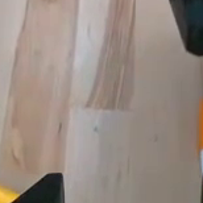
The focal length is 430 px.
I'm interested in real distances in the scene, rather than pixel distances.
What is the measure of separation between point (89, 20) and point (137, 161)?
11.9 centimetres

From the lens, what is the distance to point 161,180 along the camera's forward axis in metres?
0.272

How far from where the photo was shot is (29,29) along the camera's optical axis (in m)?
0.328

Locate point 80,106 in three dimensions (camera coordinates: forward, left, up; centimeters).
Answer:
(29.7, 1.4, -0.3)

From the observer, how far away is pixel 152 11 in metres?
0.337

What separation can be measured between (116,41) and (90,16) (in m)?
0.031

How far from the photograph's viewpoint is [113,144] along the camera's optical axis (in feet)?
0.929

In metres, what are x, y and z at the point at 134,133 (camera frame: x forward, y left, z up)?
(0.287, -0.022, -0.022)

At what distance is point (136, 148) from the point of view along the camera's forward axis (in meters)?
0.282

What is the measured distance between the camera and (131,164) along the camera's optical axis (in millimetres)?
277

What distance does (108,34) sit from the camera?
0.326 meters

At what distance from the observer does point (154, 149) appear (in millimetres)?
282

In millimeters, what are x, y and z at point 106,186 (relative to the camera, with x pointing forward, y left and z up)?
(269, -3, -54)

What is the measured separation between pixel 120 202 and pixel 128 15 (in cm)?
14.8

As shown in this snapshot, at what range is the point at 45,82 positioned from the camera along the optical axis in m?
0.306
